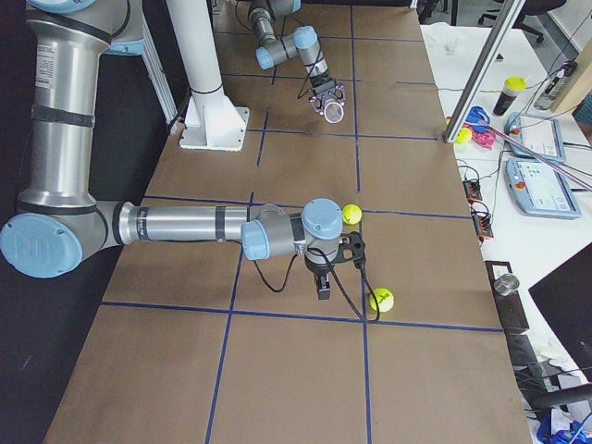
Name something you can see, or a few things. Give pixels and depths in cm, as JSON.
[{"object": "white pedestal column with base", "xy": [212, 122], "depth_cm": 137.2}, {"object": "black monitor", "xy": [565, 294], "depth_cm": 87.8}, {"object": "small metal cup", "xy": [505, 285], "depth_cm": 107.6}, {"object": "pink and blue cloth pile", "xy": [478, 119], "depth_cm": 164.1}, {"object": "aluminium frame post", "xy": [508, 15], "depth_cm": 101.9}, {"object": "dark bottle with yellow lid", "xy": [512, 85], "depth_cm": 156.2}]
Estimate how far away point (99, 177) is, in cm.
112.7
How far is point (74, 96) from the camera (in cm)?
55.1
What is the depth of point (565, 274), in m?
0.871
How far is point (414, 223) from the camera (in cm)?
120.8
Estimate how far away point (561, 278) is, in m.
0.884
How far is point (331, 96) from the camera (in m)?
1.289
